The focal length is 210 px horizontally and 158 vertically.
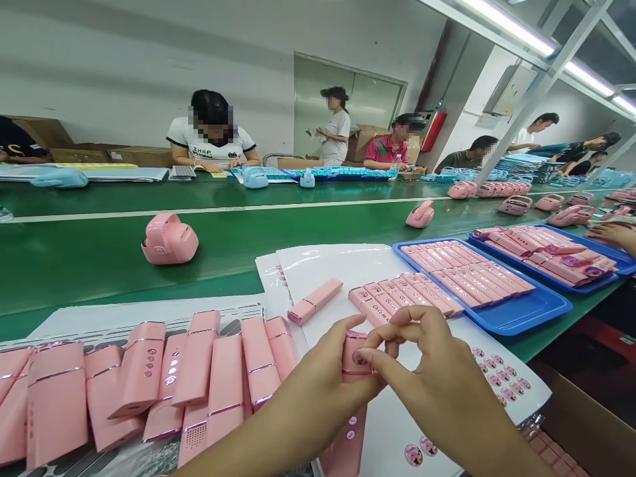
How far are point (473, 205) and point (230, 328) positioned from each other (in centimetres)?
153.1

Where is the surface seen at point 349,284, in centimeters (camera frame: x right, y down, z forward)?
(6.2, 11.8, 38.8)

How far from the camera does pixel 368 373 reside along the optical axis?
6.68 inches

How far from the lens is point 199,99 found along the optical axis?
105.3 centimetres

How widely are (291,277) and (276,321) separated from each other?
0.123 metres

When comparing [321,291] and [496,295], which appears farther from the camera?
[496,295]

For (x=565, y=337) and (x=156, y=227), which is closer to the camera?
(x=156, y=227)

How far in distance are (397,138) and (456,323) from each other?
1.855m

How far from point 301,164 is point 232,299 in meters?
2.036

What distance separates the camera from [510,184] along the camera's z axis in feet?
4.369

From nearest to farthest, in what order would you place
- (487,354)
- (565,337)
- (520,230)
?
(487,354) → (520,230) → (565,337)

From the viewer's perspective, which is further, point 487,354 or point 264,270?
point 264,270

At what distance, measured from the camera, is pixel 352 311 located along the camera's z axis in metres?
0.351

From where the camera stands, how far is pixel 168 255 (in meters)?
0.426

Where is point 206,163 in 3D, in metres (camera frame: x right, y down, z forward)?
(-0.637, -0.573, 1.281)

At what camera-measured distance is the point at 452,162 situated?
2.175 metres

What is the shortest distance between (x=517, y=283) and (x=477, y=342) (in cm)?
25.2

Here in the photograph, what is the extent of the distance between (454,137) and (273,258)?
3.910 metres

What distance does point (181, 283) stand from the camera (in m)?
0.420

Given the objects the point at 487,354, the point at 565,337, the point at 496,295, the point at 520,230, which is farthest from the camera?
the point at 565,337

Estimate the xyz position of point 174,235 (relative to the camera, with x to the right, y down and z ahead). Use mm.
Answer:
(-279, -6, 437)

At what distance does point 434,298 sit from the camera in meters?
0.360

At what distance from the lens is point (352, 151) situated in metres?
3.158
